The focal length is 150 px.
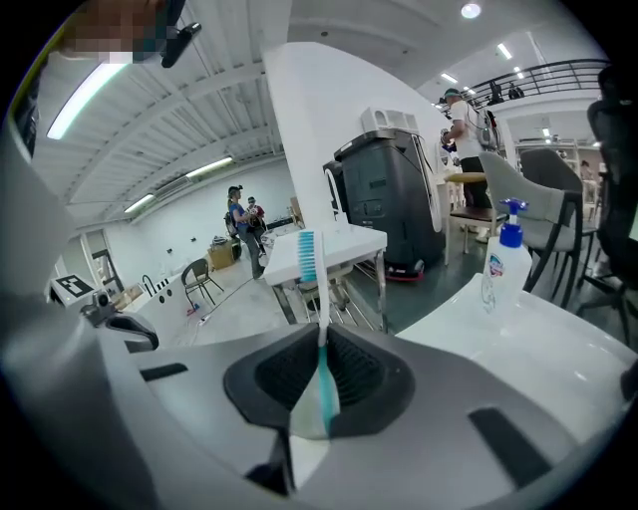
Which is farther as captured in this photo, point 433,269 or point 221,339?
point 221,339

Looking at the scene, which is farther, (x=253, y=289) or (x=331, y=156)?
(x=253, y=289)

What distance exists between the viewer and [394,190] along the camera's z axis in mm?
840

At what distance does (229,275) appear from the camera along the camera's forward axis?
2986mm

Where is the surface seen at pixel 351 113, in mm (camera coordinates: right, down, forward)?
(417, -2059, 1779)

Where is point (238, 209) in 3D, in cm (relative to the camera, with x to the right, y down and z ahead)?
(-145.5, -69.2, 234.1)

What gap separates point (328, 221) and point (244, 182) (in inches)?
146.00

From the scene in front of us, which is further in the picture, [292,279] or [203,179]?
[203,179]

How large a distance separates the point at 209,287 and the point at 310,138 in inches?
124.71

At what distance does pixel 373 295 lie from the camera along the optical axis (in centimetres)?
97.4

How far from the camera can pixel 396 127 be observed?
1.79 meters

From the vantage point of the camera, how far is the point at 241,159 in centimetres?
346.0

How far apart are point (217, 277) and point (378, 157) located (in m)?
3.76

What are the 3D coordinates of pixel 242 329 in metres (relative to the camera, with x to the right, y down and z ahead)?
(-0.883, 0.868, 1.420)

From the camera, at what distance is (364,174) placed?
95.6cm

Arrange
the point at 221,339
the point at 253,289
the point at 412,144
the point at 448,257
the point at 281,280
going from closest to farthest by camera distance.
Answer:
the point at 281,280 → the point at 412,144 → the point at 448,257 → the point at 221,339 → the point at 253,289

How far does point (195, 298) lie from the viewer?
7.419 ft

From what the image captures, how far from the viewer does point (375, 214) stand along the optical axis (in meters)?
1.00

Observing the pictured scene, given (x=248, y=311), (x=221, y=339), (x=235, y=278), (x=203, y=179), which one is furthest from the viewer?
(x=203, y=179)

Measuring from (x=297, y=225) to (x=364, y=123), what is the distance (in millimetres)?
1916

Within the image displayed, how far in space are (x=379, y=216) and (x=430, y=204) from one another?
411 millimetres

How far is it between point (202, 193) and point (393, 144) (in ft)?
16.03

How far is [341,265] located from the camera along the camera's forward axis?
0.56m
